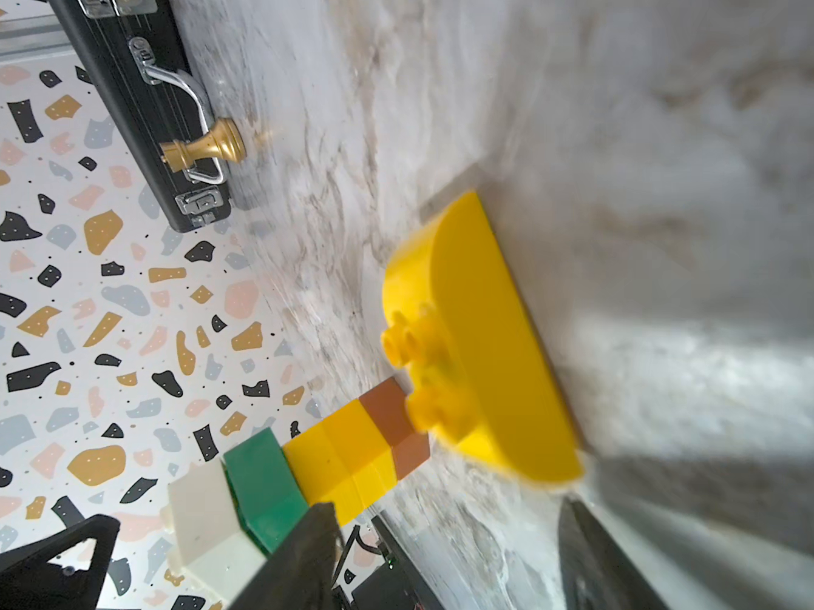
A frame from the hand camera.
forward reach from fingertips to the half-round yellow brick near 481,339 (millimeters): 8
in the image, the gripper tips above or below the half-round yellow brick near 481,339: below
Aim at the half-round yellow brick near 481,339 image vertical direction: up
